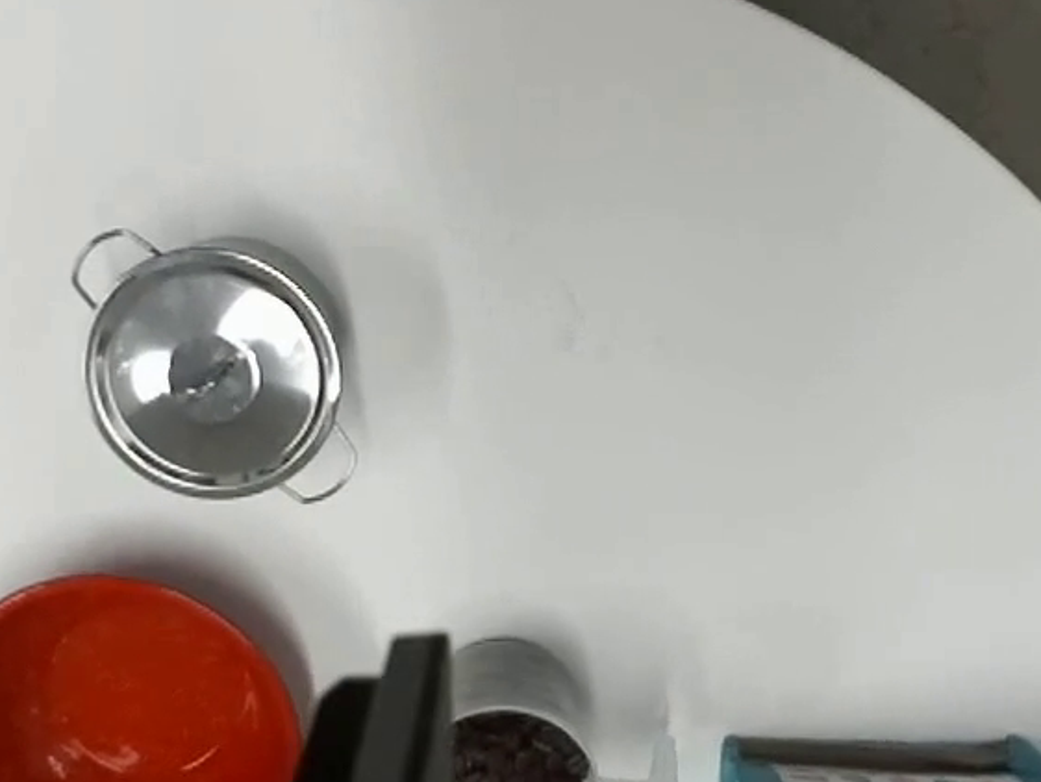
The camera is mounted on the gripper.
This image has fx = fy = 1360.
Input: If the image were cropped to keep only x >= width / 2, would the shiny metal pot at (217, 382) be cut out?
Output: yes
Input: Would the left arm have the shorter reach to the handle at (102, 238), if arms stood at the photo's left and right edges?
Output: yes
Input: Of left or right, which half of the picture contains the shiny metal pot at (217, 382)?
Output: left
